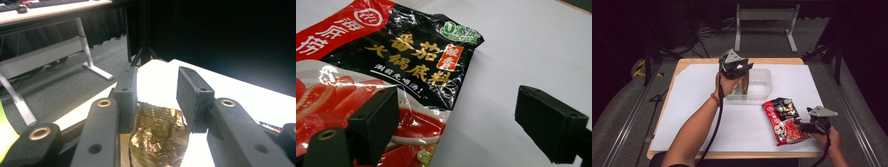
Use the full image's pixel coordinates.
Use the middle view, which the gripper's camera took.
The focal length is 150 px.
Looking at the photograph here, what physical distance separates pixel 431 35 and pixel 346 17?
8.3 cm

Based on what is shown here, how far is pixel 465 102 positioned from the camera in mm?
146

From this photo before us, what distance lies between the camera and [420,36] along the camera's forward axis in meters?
0.154

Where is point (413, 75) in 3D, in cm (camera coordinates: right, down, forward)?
(-2.5, -0.7, 12.6)

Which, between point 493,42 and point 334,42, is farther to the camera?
point 493,42

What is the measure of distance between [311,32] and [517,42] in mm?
231

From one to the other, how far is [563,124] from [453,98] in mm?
70

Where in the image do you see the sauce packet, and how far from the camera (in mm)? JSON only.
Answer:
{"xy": [365, 55], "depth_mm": 122}

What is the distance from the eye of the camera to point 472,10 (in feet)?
0.809

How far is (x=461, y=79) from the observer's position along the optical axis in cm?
12.8

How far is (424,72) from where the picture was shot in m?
0.132

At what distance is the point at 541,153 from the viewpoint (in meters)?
0.128

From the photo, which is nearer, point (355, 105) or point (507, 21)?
point (355, 105)

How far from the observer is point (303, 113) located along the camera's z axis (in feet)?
0.272

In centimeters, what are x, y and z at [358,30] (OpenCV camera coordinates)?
(-7.9, -4.9, 13.9)

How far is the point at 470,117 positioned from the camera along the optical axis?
138mm

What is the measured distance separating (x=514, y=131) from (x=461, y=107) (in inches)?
2.04

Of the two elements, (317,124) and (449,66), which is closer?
(317,124)
